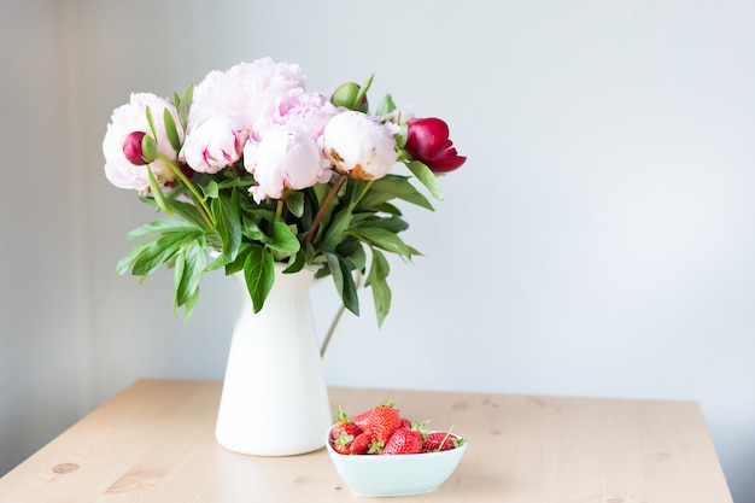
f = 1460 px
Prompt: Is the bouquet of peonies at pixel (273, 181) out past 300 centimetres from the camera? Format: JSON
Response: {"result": false}

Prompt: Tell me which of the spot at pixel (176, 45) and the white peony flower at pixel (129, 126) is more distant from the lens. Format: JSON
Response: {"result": "spot at pixel (176, 45)"}

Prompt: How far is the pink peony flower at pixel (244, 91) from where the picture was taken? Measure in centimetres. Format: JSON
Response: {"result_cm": 155.6}

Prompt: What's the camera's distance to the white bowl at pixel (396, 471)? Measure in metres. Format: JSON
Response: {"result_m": 1.497}

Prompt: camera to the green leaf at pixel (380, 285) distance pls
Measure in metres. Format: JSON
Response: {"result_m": 1.697}

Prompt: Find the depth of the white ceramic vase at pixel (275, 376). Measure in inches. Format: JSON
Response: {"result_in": 64.1}

